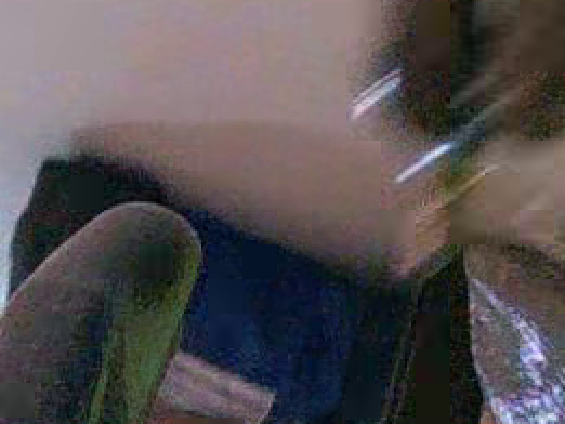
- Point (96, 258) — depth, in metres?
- ~0.081 m
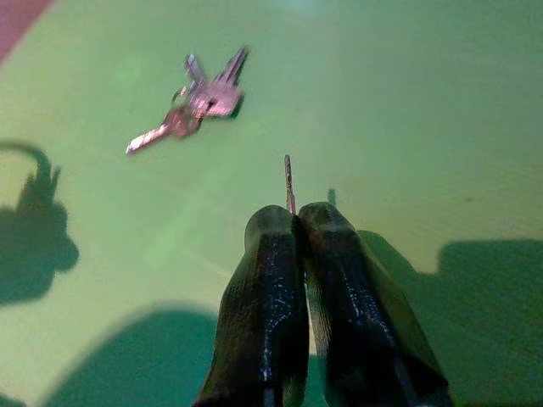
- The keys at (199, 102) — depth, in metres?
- ~0.165 m
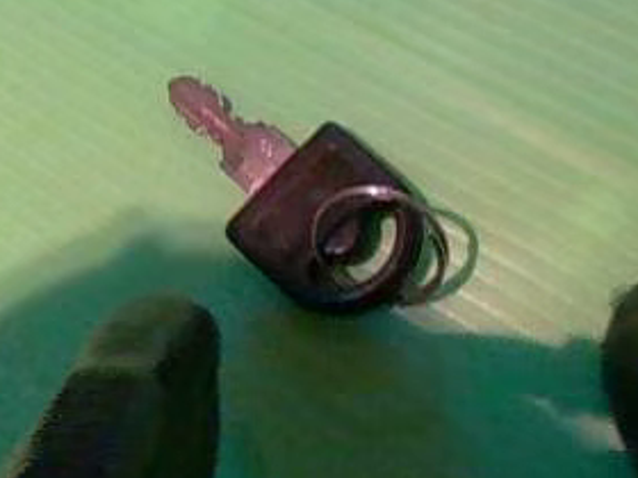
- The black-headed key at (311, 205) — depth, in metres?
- ~0.112 m
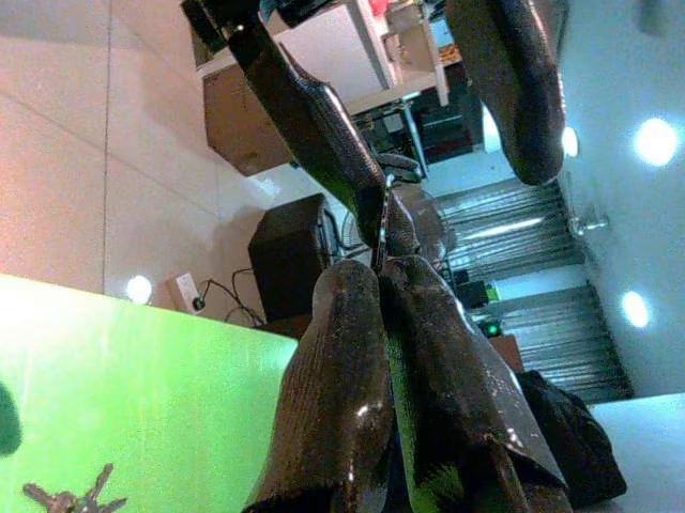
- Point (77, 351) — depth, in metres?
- ~0.331 m
